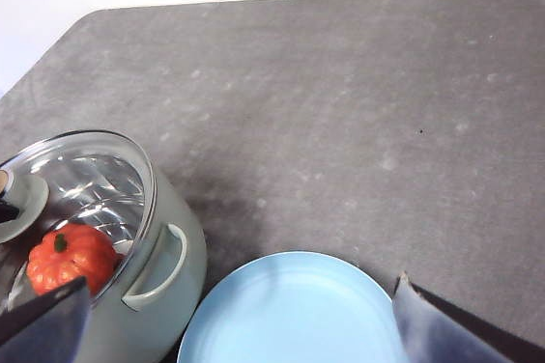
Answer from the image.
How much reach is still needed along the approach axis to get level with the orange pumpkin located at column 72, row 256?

roughly 9.6 inches

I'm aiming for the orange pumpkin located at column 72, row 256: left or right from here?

left

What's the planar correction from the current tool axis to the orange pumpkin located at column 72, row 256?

left: 6.2 inches / down: 4.7 inches

